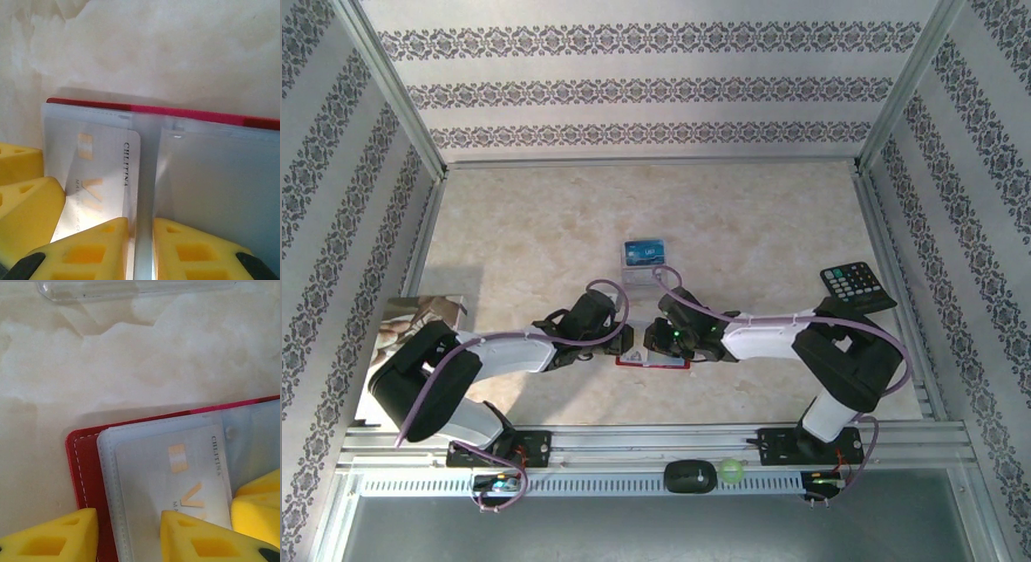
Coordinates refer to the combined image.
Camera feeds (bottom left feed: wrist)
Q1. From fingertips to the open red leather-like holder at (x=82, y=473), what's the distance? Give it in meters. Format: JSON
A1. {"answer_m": 0.025}

